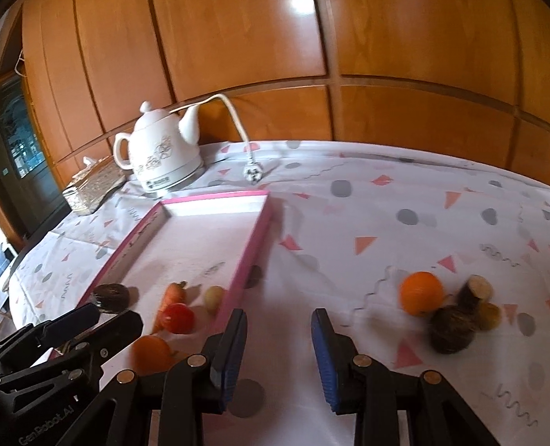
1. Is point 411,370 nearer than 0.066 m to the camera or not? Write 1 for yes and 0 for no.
0
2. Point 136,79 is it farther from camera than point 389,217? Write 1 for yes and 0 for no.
1
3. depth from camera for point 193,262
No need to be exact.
0.26 m
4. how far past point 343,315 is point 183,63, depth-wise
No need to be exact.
0.26 m
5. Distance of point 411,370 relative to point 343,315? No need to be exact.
0.08 m
